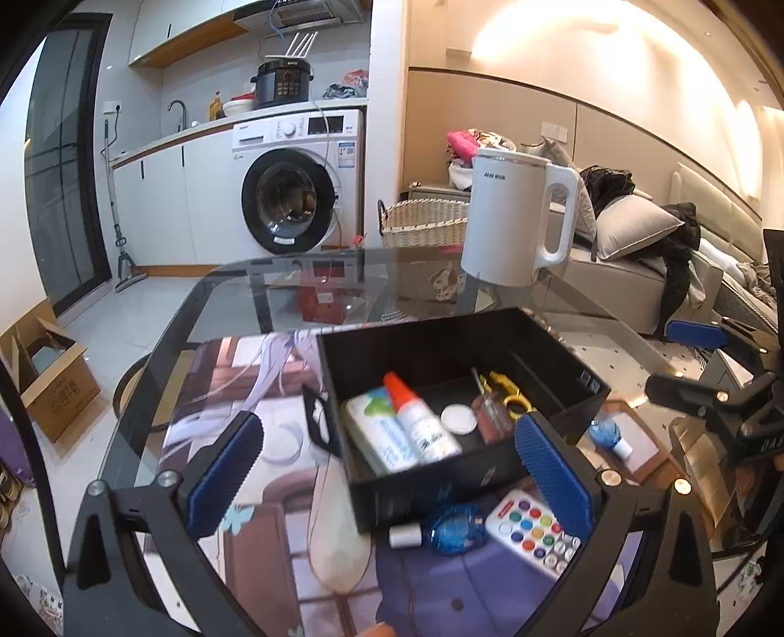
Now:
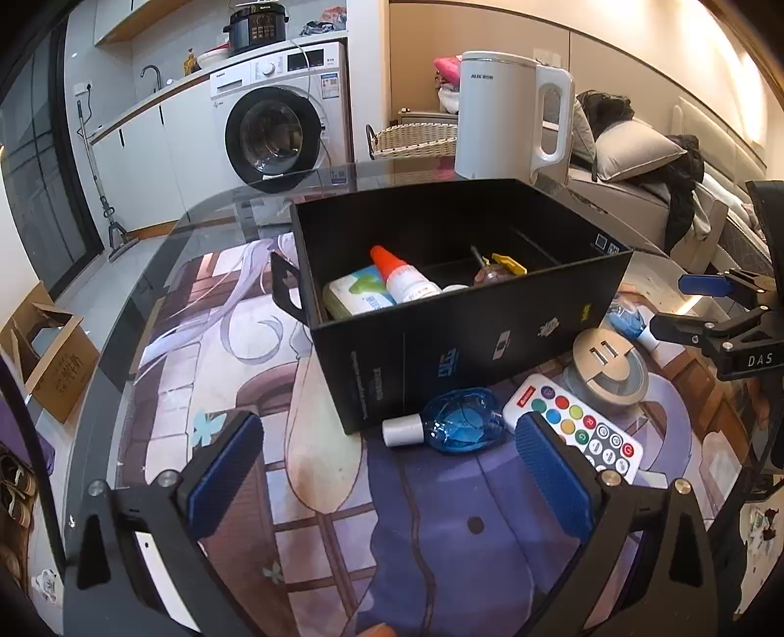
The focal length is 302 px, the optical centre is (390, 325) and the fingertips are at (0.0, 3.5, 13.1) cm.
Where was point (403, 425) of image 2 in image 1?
[405, 533]
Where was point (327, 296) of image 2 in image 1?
[344, 415]
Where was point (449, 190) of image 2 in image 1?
[456, 323]
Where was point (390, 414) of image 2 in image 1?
[396, 521]
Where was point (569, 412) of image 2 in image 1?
[540, 521]
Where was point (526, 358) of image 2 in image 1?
[510, 474]
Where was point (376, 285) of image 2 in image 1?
[387, 409]
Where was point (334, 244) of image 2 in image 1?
[353, 368]
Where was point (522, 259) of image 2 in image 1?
[516, 379]
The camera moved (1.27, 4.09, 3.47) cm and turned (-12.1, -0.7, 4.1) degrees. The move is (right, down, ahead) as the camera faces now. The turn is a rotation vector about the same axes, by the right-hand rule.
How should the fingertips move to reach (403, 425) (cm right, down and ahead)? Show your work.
Same point in image 1: (405, 533)
Lens distortion: too large to triangulate
Depth by eye ~ 13.1 cm
Right of the camera ~ 0.6 cm
Down from the camera ~ 4.5 cm
Offset = (right, down, depth) - fingertips = (0.6, 4.5, 13.1) - (0.0, 3.5, 13.1) = (0.6, 1.0, 0.0) cm
Between the fingers? maybe
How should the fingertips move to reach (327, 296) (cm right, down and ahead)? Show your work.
Same point in image 1: (344, 415)
Lens distortion: too large to triangulate
Depth by eye ~ 19.3 cm
Right of the camera = (x - centre x) * depth / focal length = (327 - 390) * 19.3 / 302 = -4.0 cm
Down from the camera = (y - centre y) * depth / focal length = (296 - 325) * 19.3 / 302 = -1.9 cm
Offset = (right, down, depth) - fingertips = (-4.0, -1.9, 19.3) - (0.0, 3.5, 13.1) = (-4.0, -5.4, 6.2) cm
Between the fingers? no
